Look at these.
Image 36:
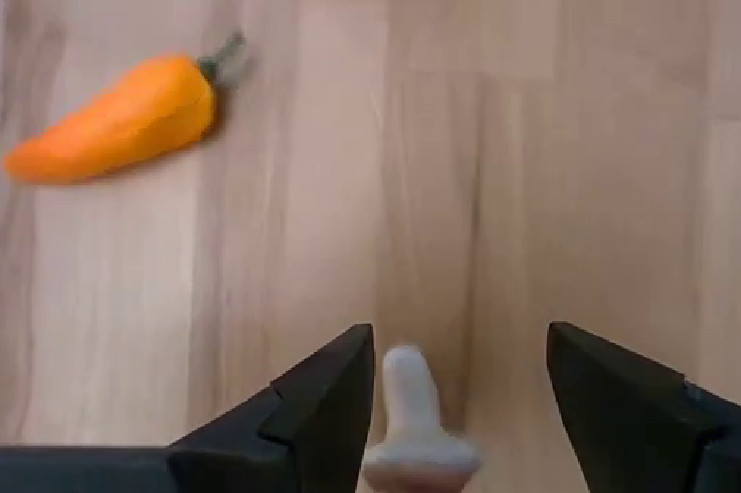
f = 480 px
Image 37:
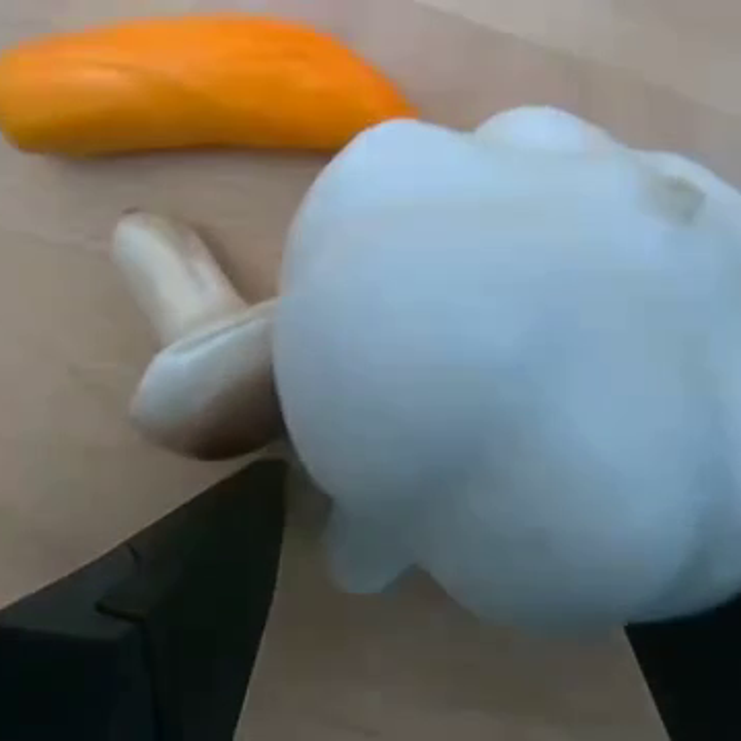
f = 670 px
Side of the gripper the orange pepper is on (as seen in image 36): left
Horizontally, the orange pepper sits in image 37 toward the left.
